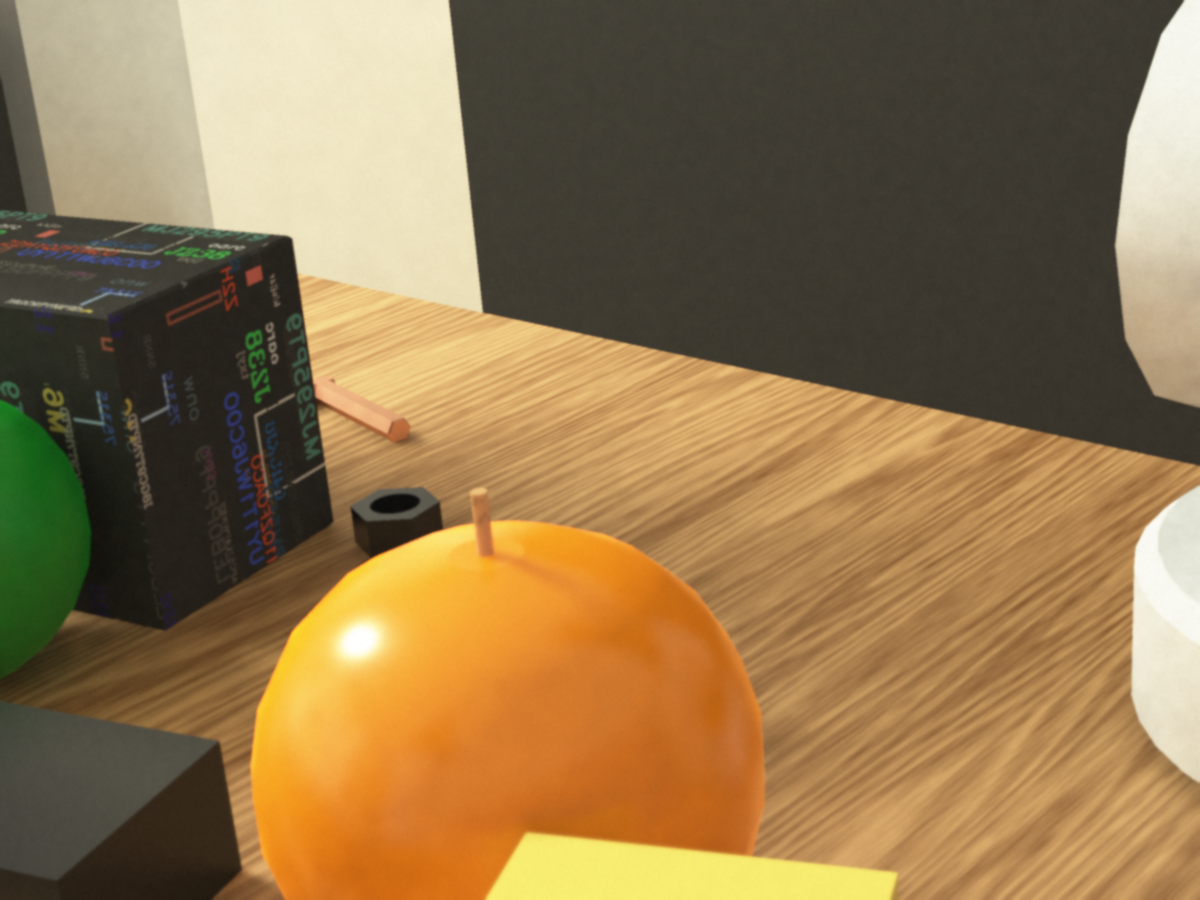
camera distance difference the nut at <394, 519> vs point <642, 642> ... 18.7 centimeters
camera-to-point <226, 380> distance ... 45.2 centimeters
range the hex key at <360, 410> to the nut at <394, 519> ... 9.2 centimeters
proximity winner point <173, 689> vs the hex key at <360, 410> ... point <173, 689>
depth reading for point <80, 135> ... 263.3 centimeters
